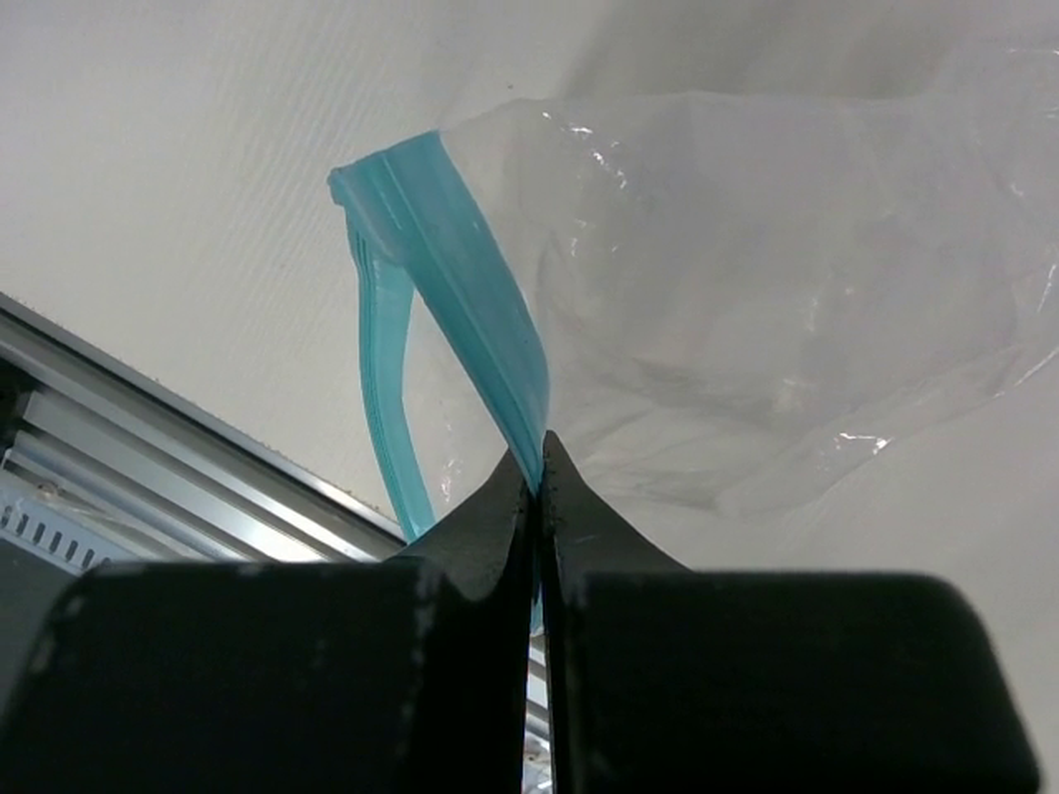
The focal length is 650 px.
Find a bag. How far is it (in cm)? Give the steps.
Position in the image: (733, 293)
Edge pixels: (690, 95), (739, 516)
Span in pixels = √((739 − 690)² + (516 − 95)²) = 424 px
Physical span ≈ 22.1 cm
Distance from the camera = focal length × physical span / span in pixels = 650 × 22.1 / 424 = 33.9 cm
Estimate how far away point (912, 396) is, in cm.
34.2
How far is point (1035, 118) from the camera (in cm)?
30.3
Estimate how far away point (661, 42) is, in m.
0.311
